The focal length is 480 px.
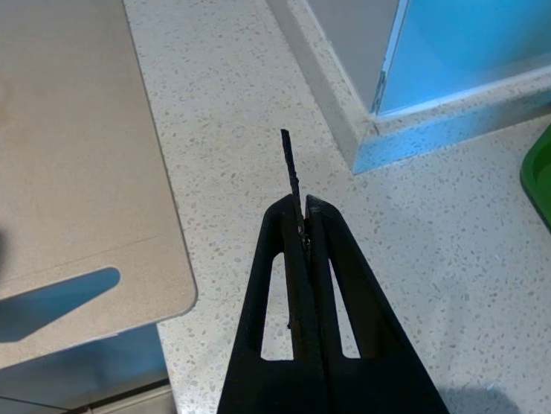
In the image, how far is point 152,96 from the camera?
41.4cm

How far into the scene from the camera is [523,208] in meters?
0.36

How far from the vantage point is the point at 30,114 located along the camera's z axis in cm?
39.7

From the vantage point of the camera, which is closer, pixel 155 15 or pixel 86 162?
pixel 86 162

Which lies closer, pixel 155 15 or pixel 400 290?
pixel 400 290

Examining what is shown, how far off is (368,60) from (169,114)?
173 mm

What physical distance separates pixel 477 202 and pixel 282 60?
204 millimetres

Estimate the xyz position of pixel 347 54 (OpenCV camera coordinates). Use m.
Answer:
(0.051, -0.109, 0.350)

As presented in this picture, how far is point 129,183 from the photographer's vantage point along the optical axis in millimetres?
369

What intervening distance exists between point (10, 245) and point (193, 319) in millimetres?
149

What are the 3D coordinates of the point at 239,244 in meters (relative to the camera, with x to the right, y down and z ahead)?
(-0.028, 0.028, 0.348)

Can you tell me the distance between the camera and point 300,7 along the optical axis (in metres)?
0.39

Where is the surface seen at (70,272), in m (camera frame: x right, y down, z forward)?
(-0.147, 0.047, 0.333)

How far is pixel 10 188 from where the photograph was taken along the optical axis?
36.4 cm

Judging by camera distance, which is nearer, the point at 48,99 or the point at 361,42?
the point at 361,42

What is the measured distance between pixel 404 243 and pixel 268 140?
135 mm

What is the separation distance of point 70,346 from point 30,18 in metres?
0.32

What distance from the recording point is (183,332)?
12.48 inches

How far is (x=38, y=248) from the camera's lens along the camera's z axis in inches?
13.45

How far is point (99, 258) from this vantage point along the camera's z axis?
0.34m

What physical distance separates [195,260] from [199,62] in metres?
0.19
